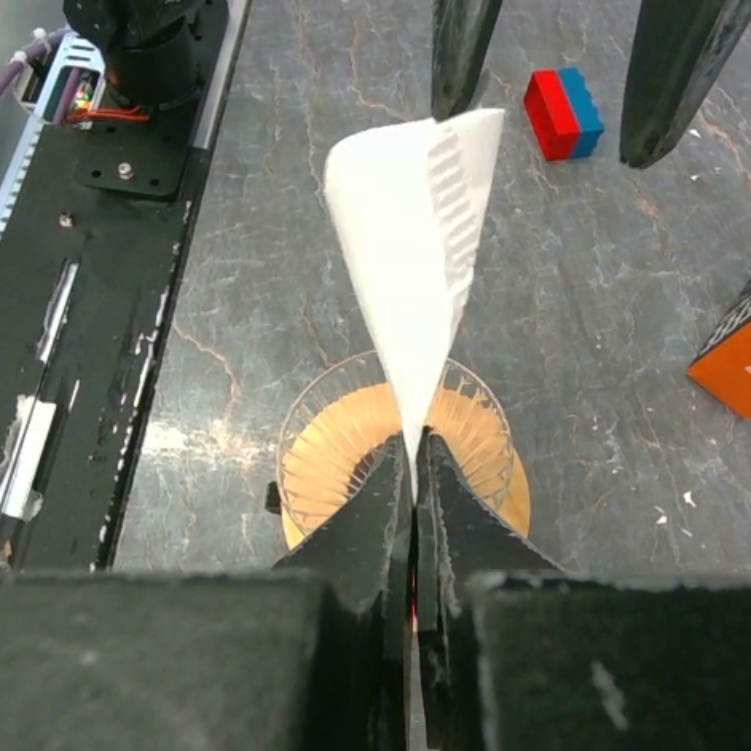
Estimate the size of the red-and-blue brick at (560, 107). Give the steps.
Actual size ≈ 7.3 cm
Endpoints: (546, 69), (579, 157)
Apparent size = sqrt((579 - 546)^2 + (157 - 69)^2) = 94 px
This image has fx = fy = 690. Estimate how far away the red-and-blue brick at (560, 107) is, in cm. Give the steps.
Distance = focal length * actual size / apparent size = 690 * 7.3 / 94 = 53.6 cm
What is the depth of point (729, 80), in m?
0.606
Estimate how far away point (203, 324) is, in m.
0.454
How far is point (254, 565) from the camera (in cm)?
40.1
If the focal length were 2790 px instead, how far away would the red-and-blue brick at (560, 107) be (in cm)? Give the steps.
Distance = focal length * actual size / apparent size = 2790 * 7.3 / 94 = 216.7 cm
